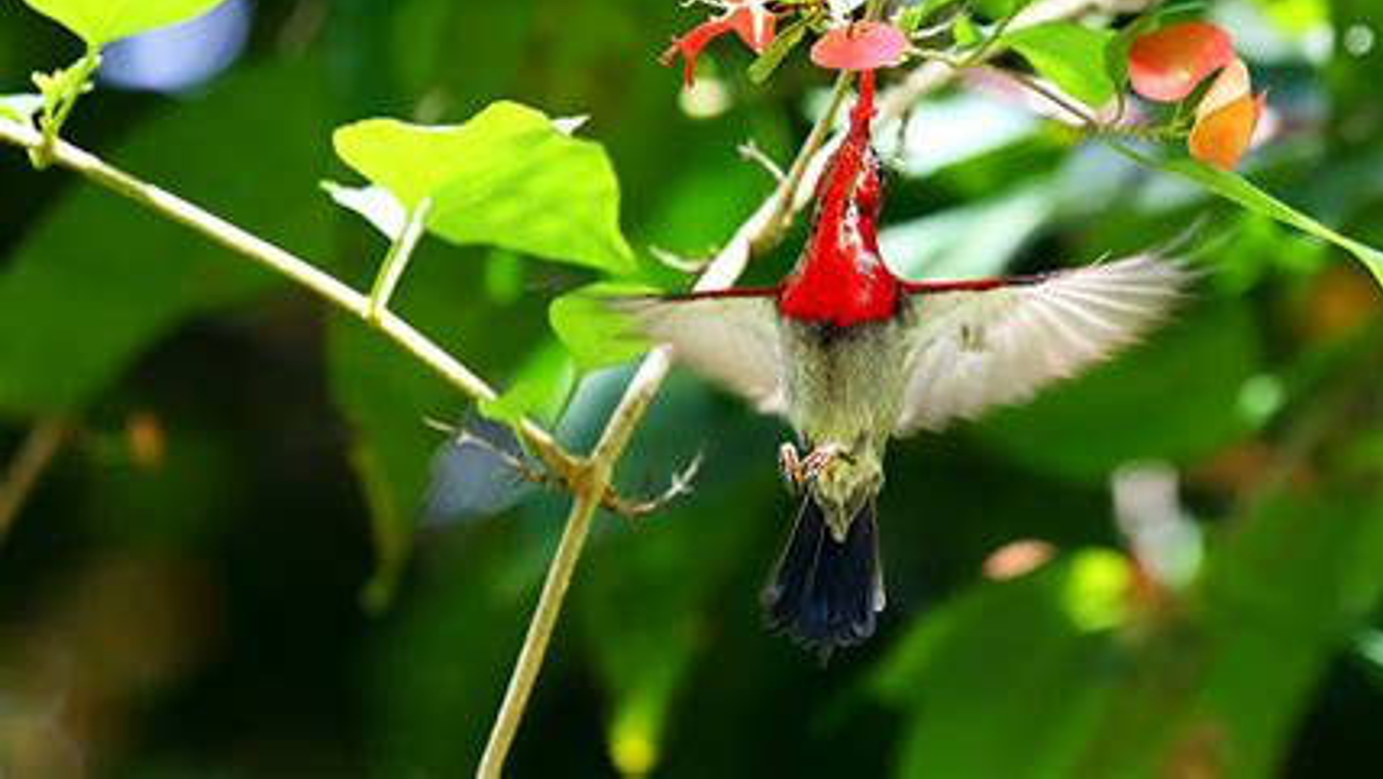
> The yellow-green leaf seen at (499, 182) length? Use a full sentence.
Tip to tip, the yellow-green leaf seen at (499, 182) measures about 0.050 metres.
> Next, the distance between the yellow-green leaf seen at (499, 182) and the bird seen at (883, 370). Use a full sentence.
The distance from the yellow-green leaf seen at (499, 182) to the bird seen at (883, 370) is 0.075 metres.
